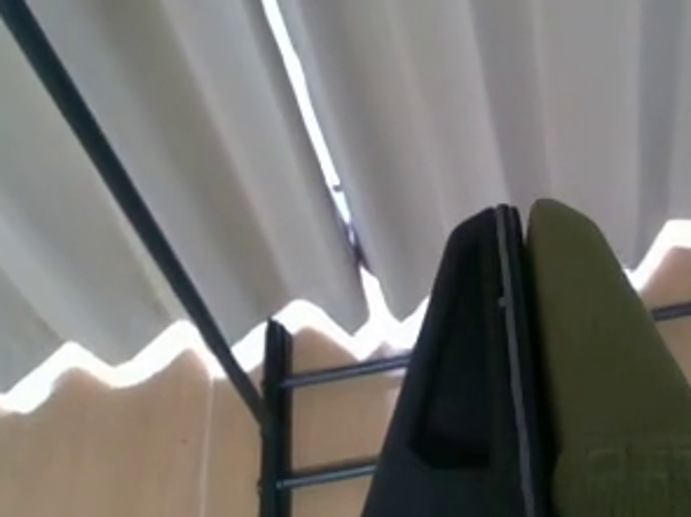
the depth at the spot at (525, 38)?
869 mm

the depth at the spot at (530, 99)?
931 mm

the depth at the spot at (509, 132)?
939 mm

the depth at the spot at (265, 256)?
1147 mm

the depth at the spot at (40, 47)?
628 mm

